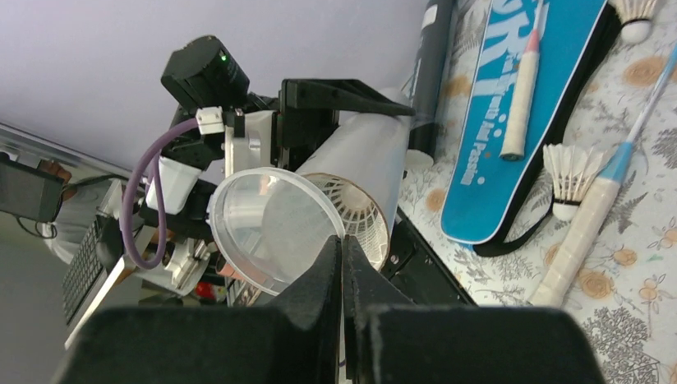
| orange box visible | No |
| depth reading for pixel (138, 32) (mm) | 642 |
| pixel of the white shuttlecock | (355, 210) |
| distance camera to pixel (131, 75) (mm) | 675 |
